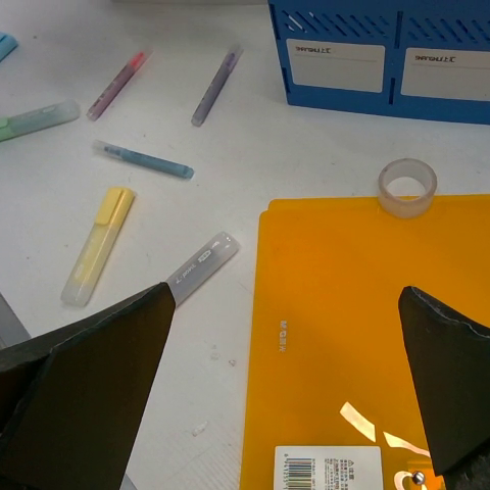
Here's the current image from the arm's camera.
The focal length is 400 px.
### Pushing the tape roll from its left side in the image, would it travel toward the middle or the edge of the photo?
The edge.

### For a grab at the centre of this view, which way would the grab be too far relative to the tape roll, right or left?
Left.

